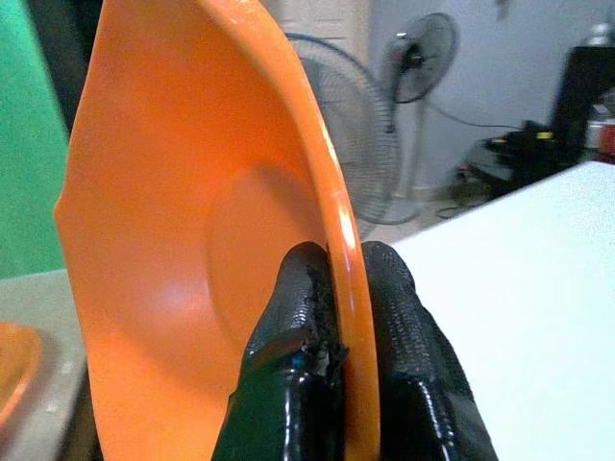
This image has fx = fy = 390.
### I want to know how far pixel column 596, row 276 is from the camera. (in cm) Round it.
about 42 centimeters

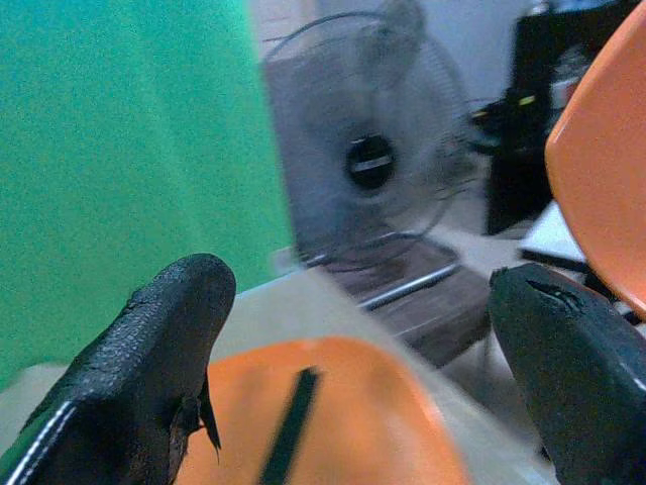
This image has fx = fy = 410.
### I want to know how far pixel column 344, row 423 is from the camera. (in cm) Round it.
about 25 centimeters

